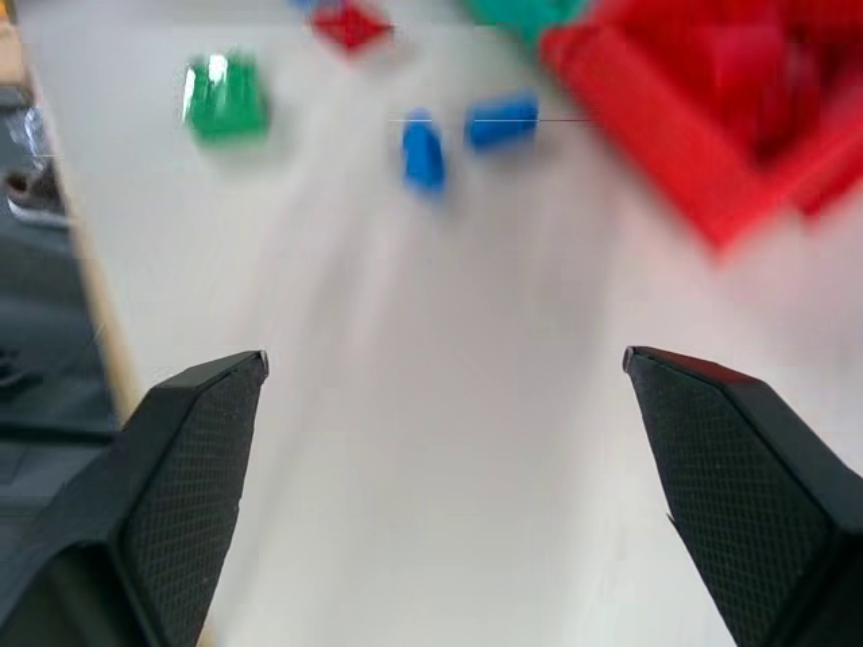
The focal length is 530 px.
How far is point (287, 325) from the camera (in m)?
0.22
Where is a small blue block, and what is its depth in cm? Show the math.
Location: (502, 120)
Opposite edges: (466, 131), (539, 111)
Apparent span = sqrt((539 - 466)**2 + (131 - 111)**2) = 76 px
True span ~ 3.6 cm
Distance = focal length * true span / apparent span = 530 * 3.6 / 76 = 25.1 cm
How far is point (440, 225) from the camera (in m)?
0.23
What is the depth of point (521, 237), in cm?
23.0
